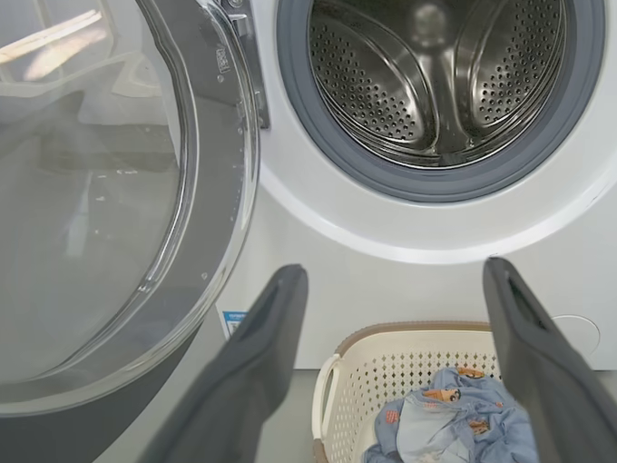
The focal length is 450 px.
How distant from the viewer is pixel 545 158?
0.448 metres

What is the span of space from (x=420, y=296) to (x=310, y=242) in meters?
0.153

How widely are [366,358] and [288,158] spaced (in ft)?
0.861

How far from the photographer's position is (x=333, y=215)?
0.534 m

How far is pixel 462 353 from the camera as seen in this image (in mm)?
561

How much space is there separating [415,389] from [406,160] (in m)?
0.302

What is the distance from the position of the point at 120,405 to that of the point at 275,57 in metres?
0.319

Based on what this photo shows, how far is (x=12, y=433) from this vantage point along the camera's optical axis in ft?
0.974

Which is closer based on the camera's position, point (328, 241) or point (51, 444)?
point (51, 444)

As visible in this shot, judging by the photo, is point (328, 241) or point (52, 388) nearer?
point (52, 388)

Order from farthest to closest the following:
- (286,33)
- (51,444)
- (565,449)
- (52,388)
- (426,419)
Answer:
1. (426,419)
2. (286,33)
3. (51,444)
4. (52,388)
5. (565,449)

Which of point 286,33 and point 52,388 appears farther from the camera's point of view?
point 286,33

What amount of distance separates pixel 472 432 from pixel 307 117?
0.387 metres

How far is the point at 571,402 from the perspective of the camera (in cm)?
6.8

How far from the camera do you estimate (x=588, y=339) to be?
1.802 feet

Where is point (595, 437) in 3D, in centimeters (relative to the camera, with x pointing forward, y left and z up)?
(6.2, -4.3, -3.1)

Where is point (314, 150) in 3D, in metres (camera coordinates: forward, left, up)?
(0.493, -0.006, 0.087)

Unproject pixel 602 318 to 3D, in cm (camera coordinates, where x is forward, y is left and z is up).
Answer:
(52.8, -37.3, -11.6)

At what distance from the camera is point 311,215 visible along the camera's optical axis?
53.3cm

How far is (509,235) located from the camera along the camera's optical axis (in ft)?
1.656

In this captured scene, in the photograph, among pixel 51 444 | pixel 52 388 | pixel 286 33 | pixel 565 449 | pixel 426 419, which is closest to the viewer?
pixel 565 449

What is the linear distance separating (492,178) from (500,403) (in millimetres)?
270

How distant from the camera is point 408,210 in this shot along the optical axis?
1.693ft
